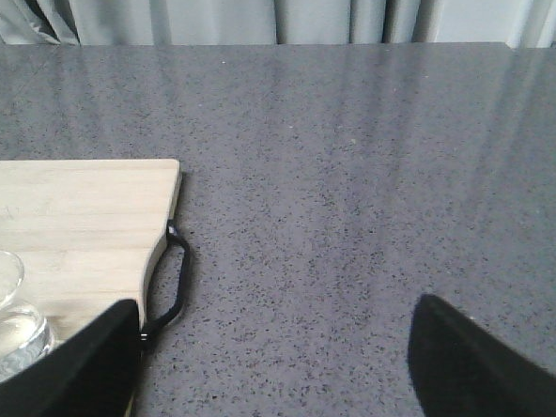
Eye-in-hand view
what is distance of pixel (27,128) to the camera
20.0in
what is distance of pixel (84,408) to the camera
3.3in
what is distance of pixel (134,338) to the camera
4.2in
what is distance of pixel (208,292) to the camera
13.1in
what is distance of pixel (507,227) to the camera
15.3in
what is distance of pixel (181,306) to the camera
12.4in
